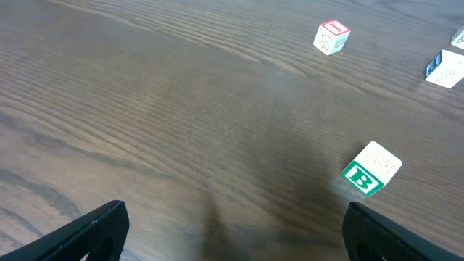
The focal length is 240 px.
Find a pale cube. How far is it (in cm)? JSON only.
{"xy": [370, 172], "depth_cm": 19.0}
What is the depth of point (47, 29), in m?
0.319
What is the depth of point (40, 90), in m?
0.257
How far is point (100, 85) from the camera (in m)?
0.266
